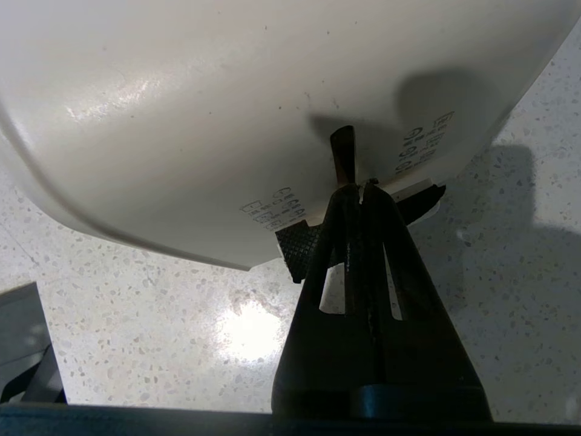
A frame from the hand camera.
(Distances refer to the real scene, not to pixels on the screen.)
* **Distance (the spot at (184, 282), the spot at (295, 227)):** 11.2 cm
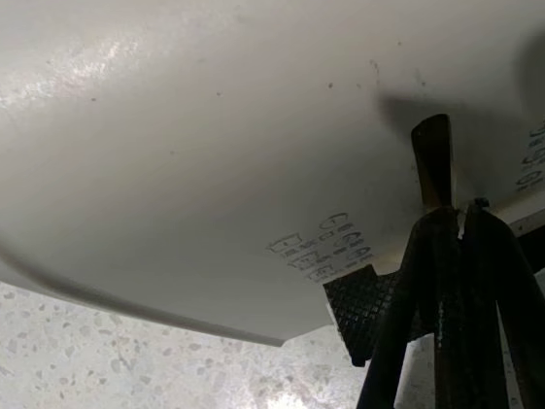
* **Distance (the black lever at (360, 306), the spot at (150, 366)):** 11.5 cm
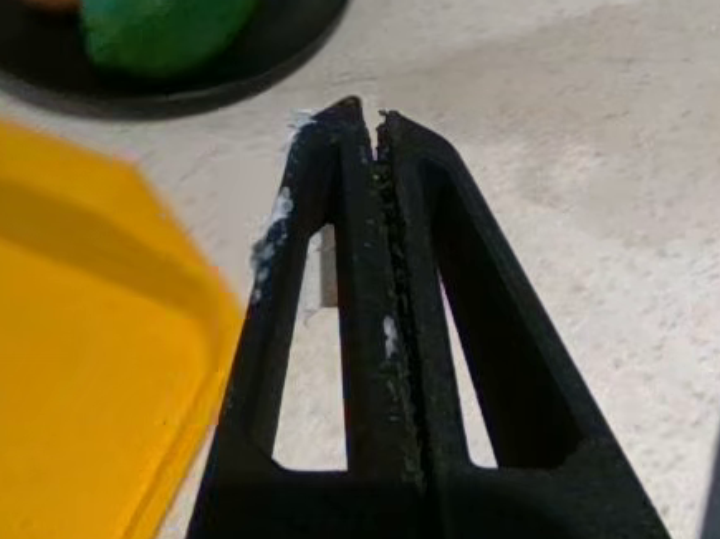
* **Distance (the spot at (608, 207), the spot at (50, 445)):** 23.5 cm
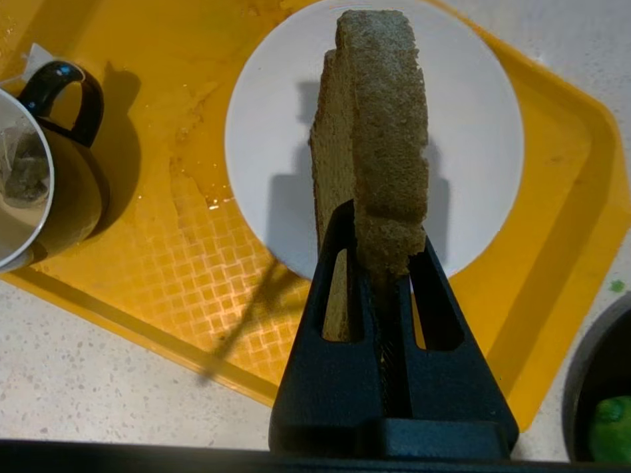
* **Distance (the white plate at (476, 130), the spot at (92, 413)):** 32.8 cm
